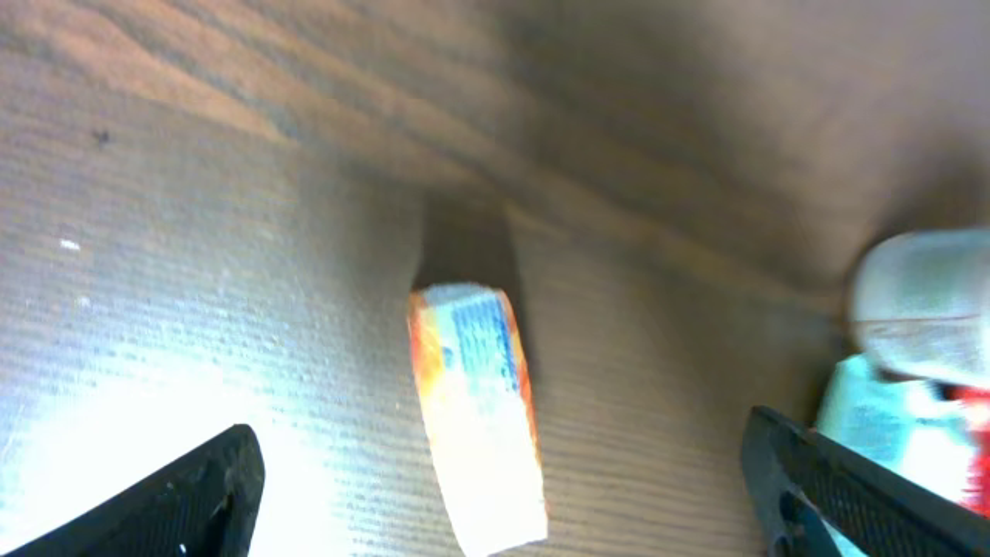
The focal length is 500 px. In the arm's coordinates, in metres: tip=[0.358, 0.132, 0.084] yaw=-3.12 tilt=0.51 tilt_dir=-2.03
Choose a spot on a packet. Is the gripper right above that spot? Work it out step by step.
Packet: at (469, 361)
Going straight down, the gripper lands at: (451, 408)
Offset right in the picture ≈ 0.004 m
Offset up in the picture ≈ 0.012 m
Picture right, in the arm's axes = (cos(yaw), sin(yaw)) = (cos(-3.12), sin(-3.12)) = (-1.000, -0.022)
Picture up, in the arm's axes = (-sin(yaw), cos(yaw)) = (0.022, -1.000)
Move = offset right · picture right + offset up · picture up = 0.004 · (-1.000, -0.022) + 0.012 · (0.022, -1.000) = (-0.004, -0.012) m
Target = tip + move = (0.358, 0.132) + (-0.004, -0.012) = (0.354, 0.120) m
Distance to move = √((-0.004)² + (-0.012)²) = 0.013 m
Lined up (within 0.02 m)? 0.013 < 0.02, so yes
